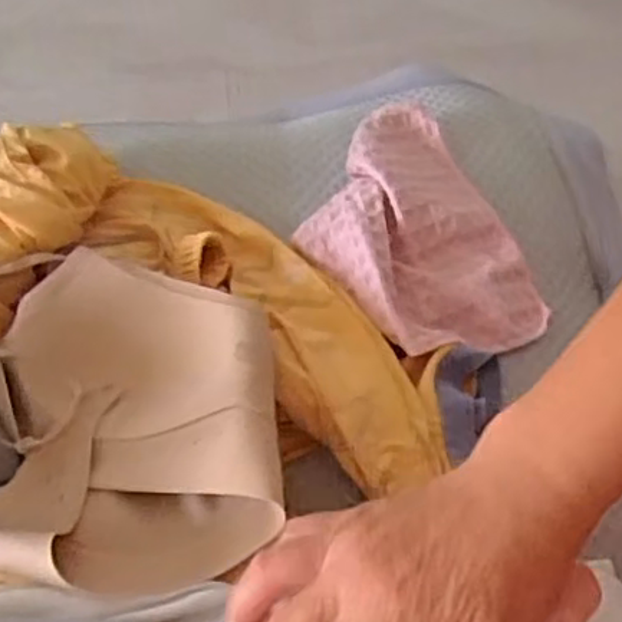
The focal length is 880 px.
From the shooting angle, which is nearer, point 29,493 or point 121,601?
point 121,601

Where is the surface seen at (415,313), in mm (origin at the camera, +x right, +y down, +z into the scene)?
(67, 2, 561)

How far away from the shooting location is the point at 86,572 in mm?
436

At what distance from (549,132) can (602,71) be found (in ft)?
2.87

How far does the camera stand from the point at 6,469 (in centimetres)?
47.7

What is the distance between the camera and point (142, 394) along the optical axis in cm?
49.1

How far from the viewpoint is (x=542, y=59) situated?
1460mm

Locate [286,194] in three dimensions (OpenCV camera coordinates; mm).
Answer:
(-17, -83, 625)

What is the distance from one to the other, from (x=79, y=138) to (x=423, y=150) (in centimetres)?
23.9

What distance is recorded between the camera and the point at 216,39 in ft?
4.78

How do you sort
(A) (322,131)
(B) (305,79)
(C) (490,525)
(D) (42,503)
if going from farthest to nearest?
(B) (305,79) → (A) (322,131) → (D) (42,503) → (C) (490,525)

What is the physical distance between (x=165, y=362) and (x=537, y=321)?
23.6cm

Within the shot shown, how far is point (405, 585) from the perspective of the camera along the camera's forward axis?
0.30 m

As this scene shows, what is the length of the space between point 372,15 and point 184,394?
1.14 metres

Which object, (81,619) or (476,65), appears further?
(476,65)

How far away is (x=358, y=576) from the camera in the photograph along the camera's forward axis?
30.9 centimetres

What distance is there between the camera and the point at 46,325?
51.0 centimetres

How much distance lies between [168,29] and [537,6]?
63.3cm

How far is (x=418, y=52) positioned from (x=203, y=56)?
0.36 metres

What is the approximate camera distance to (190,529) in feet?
1.46

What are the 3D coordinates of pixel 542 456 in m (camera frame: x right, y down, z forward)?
(0.085, 0.053, 0.318)

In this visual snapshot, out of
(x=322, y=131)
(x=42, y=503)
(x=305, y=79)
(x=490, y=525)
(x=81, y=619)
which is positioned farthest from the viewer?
(x=305, y=79)

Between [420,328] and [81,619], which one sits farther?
[420,328]
